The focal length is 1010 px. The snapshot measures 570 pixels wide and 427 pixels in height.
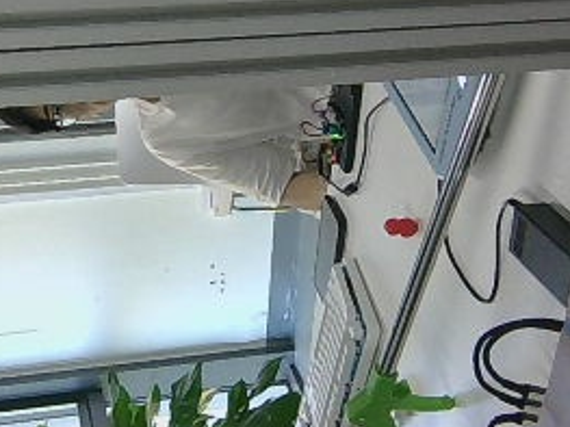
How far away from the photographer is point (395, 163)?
1.184 metres

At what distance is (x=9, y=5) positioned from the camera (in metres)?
0.472

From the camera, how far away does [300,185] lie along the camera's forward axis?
1788 mm

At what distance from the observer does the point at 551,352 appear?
887 mm

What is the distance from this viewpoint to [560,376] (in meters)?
0.744

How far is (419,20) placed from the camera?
537 millimetres

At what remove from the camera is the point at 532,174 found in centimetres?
90.1

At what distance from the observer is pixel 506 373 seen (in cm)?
95.6
